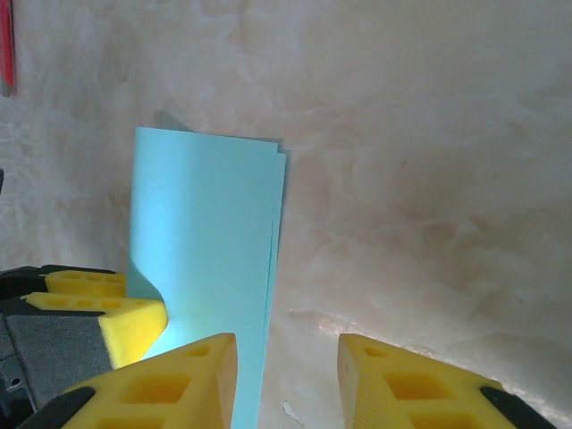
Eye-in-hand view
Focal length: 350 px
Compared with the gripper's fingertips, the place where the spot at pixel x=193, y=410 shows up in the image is lower.
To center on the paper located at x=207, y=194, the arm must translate left.
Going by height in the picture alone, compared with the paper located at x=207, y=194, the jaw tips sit lower.
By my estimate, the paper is 166 millimeters from the camera.
